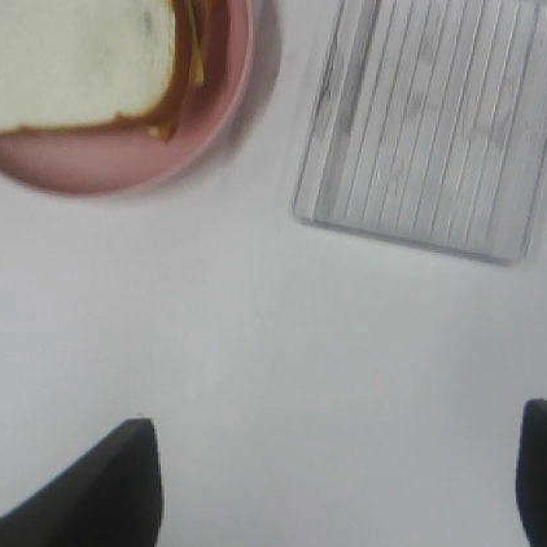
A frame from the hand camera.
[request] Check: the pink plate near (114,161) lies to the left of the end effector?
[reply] yes
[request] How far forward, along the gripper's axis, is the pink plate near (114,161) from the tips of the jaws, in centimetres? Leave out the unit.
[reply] 31.6
